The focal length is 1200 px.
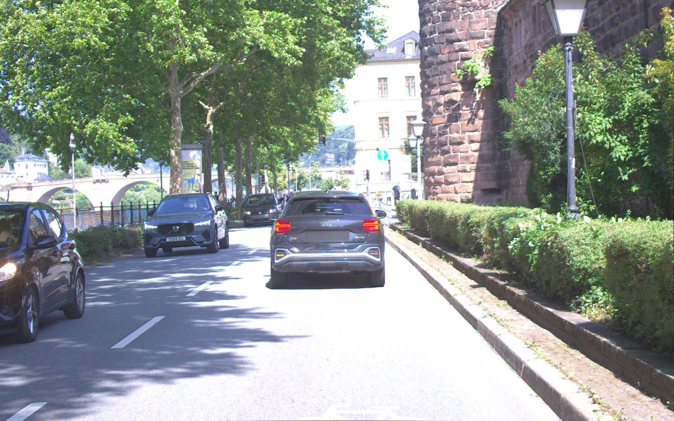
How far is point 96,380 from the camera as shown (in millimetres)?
9791

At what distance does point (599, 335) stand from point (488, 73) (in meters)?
41.5

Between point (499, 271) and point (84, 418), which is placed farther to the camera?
point (499, 271)

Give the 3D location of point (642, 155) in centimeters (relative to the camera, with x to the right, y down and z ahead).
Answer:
(625, -102, 2438)

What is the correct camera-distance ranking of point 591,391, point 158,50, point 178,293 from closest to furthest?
1. point 591,391
2. point 178,293
3. point 158,50

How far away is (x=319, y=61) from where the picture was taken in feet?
190

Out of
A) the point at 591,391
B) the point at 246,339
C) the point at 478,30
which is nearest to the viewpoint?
the point at 591,391

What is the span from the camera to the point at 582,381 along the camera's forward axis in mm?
8349

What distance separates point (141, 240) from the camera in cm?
3568

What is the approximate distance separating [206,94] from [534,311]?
46.5 m

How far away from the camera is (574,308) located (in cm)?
1160

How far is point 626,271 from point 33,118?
162ft

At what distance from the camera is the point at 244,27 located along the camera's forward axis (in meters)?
49.1

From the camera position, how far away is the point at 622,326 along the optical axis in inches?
391

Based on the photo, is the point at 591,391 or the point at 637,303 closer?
the point at 591,391

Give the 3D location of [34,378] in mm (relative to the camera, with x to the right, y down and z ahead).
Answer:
(-2520, 1437, 10095)

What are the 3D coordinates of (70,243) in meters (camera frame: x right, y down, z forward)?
(-2.99, 0.42, 13.59)

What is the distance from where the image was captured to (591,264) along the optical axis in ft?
35.4

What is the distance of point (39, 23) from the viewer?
157 feet

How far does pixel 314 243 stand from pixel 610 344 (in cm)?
901

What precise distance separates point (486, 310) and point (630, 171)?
11.9 meters

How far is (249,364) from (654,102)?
1533cm
